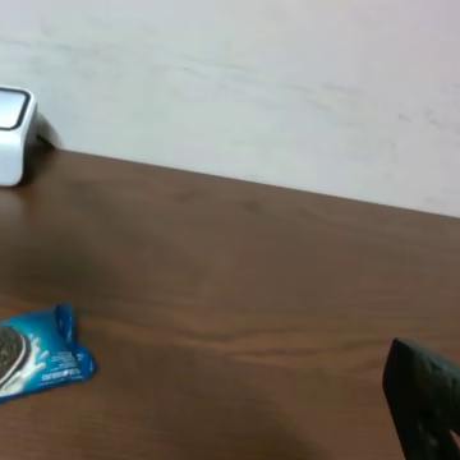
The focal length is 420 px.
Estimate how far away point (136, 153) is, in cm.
60.8
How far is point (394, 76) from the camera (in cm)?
53.3
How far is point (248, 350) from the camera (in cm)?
32.7
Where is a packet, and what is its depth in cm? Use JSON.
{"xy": [27, 357], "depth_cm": 25.5}
